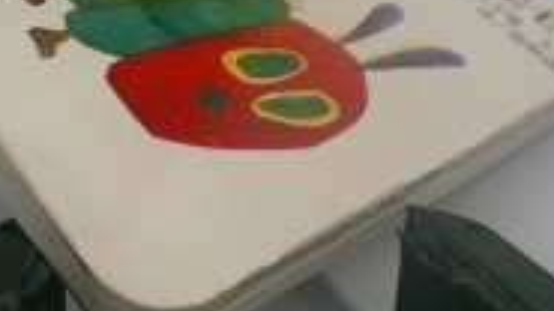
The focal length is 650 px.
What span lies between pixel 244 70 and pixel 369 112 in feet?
0.067

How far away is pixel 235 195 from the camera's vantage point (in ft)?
0.290

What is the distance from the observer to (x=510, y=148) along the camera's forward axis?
117mm

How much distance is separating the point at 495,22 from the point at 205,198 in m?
0.074

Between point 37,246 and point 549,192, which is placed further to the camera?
point 549,192

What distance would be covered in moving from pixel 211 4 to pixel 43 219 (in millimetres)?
51

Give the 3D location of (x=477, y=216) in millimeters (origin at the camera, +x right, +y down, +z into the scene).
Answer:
(37, 12, 130)

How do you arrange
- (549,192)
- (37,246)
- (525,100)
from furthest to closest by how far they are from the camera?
(549,192)
(525,100)
(37,246)

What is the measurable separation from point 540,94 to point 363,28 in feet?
0.101

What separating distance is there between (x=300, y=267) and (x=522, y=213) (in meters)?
0.064

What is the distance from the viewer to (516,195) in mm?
138

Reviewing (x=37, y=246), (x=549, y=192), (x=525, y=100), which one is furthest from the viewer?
(x=549, y=192)

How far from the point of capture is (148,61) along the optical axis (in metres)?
0.100

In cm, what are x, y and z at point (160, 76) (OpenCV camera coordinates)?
(-1.8, -1.2, 9.8)

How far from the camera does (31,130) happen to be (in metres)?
0.086

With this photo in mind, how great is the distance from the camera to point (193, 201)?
0.086 meters

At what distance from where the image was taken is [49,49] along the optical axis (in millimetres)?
96

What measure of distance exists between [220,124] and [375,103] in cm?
2.6

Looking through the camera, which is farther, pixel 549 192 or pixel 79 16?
pixel 549 192

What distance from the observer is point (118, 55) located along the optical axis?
99 millimetres

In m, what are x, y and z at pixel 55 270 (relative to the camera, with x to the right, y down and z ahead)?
(-0.029, 0.015, 0.080)

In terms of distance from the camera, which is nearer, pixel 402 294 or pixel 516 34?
pixel 402 294

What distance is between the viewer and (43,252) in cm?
8.3
